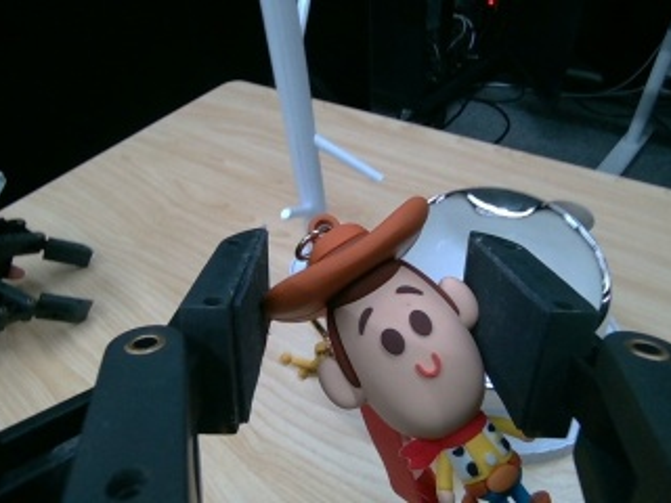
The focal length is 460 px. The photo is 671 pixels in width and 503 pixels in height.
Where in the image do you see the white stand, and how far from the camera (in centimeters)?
(300, 116), 28.5 centimeters

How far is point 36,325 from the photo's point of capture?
0.397 meters

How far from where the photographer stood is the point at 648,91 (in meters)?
1.364

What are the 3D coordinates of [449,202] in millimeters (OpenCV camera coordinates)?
(71, -31, 285)

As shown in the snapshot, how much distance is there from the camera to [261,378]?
334 mm

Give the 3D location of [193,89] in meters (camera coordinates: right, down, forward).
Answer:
(-0.369, -0.423, 1.179)

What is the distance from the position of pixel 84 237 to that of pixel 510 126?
5.178ft

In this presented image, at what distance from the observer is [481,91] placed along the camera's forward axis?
1.893 meters

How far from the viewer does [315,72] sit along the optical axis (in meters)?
1.551

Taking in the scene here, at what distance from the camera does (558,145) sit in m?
1.568

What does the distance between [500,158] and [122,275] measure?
1.324ft

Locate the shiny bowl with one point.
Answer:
(518,223)

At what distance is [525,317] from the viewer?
7.9cm

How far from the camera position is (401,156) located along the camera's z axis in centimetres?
51.6

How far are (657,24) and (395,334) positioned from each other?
2025 mm

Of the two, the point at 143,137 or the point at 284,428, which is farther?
the point at 143,137

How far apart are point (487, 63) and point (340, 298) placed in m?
1.959

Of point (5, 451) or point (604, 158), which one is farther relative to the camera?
point (604, 158)

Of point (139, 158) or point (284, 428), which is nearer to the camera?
point (284, 428)
